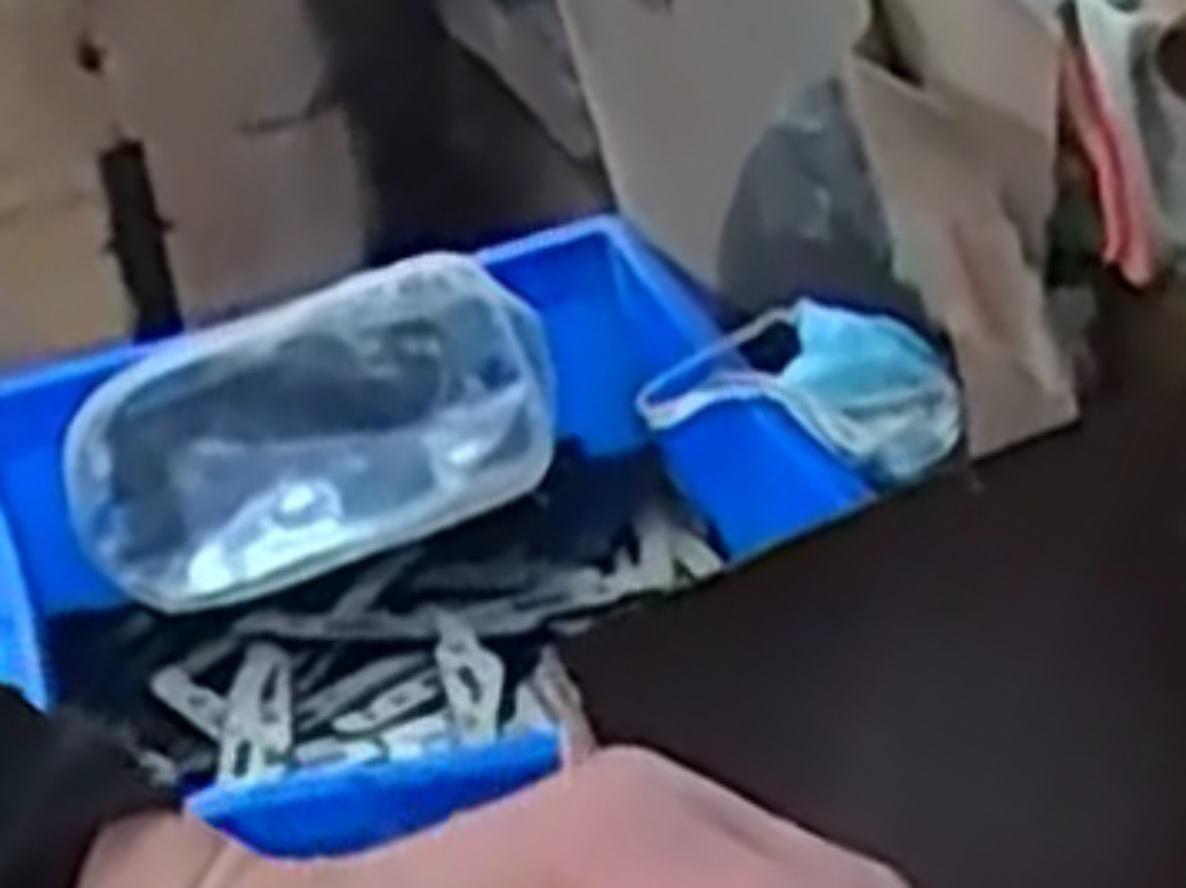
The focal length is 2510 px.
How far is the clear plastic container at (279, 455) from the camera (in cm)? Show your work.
Endpoints: (72, 527), (551, 355)
Actual span ≈ 21.0 cm
Span in the image = sqrt((551 - 72)^2 + (527 - 355)^2) = 509 px
Depth = focal length * actual span / span in the image = 2510 * 21.0 / 509 = 103.6 cm
